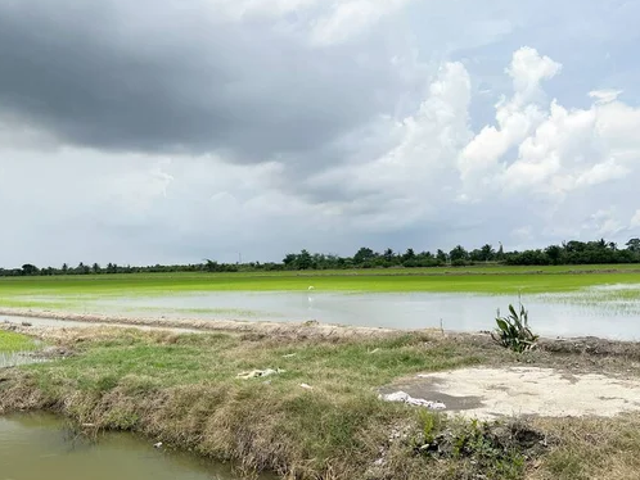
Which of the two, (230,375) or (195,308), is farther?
(195,308)

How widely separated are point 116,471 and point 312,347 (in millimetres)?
7428

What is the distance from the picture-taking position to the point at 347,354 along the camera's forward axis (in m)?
13.3

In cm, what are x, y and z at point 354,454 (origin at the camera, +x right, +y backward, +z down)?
(43, -681, 271)

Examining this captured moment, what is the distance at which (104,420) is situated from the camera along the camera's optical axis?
30.6 feet

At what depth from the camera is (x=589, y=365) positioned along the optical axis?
11.7 meters

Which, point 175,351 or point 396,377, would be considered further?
point 175,351

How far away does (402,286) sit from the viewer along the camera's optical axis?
1821 inches

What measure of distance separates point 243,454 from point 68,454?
2.84 metres

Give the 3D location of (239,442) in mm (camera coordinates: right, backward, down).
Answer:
(-1171, -7861, 2953)

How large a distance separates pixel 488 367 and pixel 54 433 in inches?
336

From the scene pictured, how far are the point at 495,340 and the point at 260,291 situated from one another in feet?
105

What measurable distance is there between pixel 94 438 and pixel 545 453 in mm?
6919

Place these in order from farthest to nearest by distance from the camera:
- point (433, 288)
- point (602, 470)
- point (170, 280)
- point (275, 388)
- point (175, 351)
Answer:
point (170, 280) > point (433, 288) > point (175, 351) > point (275, 388) > point (602, 470)

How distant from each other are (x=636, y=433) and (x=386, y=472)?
9.34 feet

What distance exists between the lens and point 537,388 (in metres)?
9.48

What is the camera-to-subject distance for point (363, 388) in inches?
354

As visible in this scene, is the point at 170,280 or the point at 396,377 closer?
the point at 396,377

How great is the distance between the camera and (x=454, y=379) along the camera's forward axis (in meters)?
10.5

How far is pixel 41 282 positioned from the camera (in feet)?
252

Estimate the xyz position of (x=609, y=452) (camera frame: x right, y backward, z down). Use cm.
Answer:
(312, -590, 229)

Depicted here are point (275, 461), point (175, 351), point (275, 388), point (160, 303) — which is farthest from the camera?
point (160, 303)

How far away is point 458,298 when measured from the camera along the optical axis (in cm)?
3358
